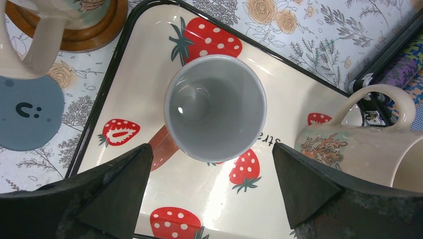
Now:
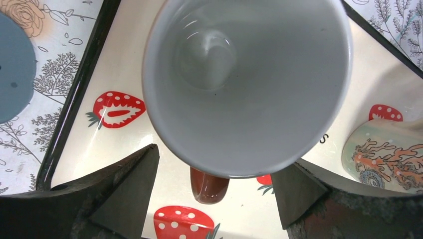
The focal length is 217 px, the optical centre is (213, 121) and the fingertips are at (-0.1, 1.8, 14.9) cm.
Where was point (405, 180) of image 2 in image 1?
[329, 159]
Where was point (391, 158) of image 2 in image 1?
[320, 146]
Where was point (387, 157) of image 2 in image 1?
[318, 147]
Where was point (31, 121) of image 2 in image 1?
[58, 145]
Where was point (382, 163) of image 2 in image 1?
[316, 151]
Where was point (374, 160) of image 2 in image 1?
[311, 151]
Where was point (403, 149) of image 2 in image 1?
[326, 138]
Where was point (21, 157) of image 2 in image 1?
[48, 173]
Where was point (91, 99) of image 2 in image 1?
[101, 125]
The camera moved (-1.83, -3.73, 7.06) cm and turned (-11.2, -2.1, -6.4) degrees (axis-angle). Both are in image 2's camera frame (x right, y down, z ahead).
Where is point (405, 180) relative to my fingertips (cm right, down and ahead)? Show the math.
In image 1: (329, 159)
Lens distortion: small
With the camera's turn undone = (329, 159) rotated by (11.2, 2.1, 6.4) degrees = (334, 130)
Parallax in x = 334 - 405 = -71 px
Pixels from centre = 334 - 213 = 121 px
Depth = (focal length × move right - pixels from centre × move ahead) / parallax = (217 × (-1.83) - 121 × 7.06) / (-71) = (-397.11 - 854.26) / (-71) = -1251.37 / (-71) = 17.6 cm
Right of the camera ≈ 15.8 cm
Down from the camera ≈ 4.9 cm
From the fingertips = (right, down, depth) - fingertips = (15.8, 4.9, 17.6) - (-0.1, 1.8, 14.9) = (15.9, 3.1, 2.7) cm
Would the fingertips close on that exact spot? no
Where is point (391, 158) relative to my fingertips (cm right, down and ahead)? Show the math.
In image 1: (320, 146)
Lens distortion: small
With the camera's turn undone = (320, 146) rotated by (11.2, 2.1, 6.4) degrees = (328, 116)
Parallax in x = 328 - 391 = -63 px
Pixels from centre = 328 - 213 = 115 px
Depth = (focal length × move right - pixels from centre × move ahead) / parallax = (217 × (-1.83) - 115 × 7.06) / (-63) = (-397.11 - 811.9) / (-63) = -1209.01 / (-63) = 19.2 cm
Right of the camera ≈ 16.0 cm
Down from the camera ≈ 3.3 cm
From the fingertips = (right, down, depth) - fingertips = (16.0, 3.3, 19.2) - (-0.1, 1.8, 14.9) = (16.1, 1.5, 4.3) cm
Would the fingertips close on that exact spot? no
